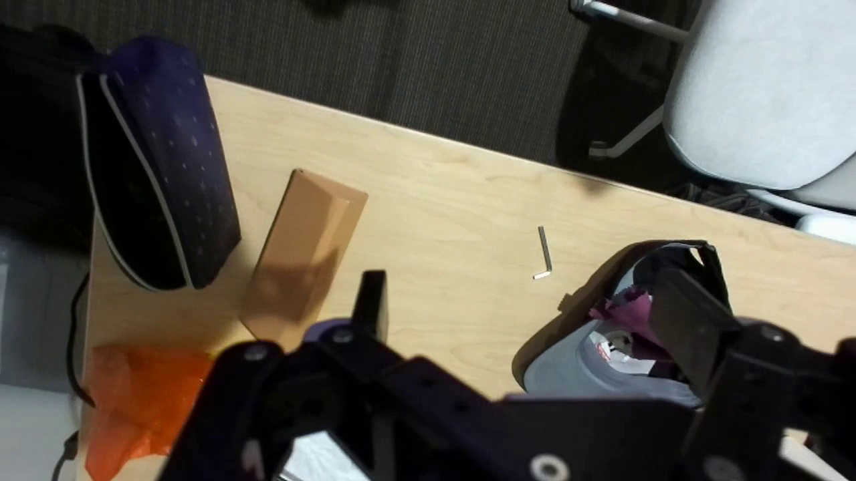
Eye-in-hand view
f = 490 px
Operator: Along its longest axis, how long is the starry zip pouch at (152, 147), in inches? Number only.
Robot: 7.1
